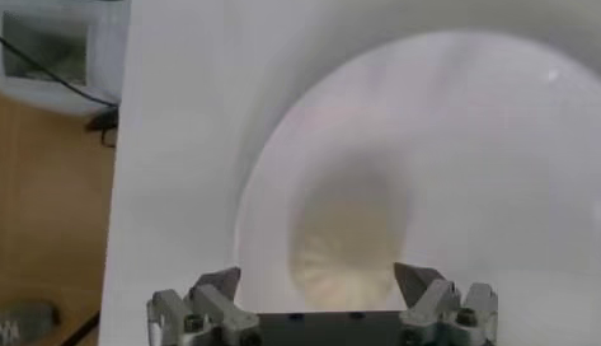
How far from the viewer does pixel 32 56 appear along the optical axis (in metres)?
0.899

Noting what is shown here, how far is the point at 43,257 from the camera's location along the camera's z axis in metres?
1.086

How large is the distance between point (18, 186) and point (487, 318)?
122.1cm

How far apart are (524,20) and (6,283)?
128.2cm

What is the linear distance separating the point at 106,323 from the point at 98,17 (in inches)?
27.68

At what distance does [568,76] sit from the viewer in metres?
0.289

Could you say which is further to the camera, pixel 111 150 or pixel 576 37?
pixel 111 150

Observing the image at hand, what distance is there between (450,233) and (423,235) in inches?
0.80

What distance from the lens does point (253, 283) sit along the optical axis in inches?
11.86

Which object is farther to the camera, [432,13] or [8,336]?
[8,336]

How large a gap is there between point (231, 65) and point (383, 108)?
118 mm

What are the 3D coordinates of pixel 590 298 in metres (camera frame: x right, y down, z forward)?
(0.218, 0.094, 0.305)

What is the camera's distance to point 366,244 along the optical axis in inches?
12.24

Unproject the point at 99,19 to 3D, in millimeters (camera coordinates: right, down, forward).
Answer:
(-392, -298, 828)

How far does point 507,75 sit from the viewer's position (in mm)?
297

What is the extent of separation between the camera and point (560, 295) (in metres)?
0.308

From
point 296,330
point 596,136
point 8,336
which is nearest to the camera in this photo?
point 296,330

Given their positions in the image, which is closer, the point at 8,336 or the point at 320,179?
the point at 320,179

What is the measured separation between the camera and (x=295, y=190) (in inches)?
11.98

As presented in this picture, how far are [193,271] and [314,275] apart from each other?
0.092 meters

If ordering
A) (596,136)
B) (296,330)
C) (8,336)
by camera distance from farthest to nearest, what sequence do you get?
1. (8,336)
2. (596,136)
3. (296,330)

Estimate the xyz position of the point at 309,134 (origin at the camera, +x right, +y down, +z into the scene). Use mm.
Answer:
(6, -27, 299)

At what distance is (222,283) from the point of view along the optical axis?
0.626ft
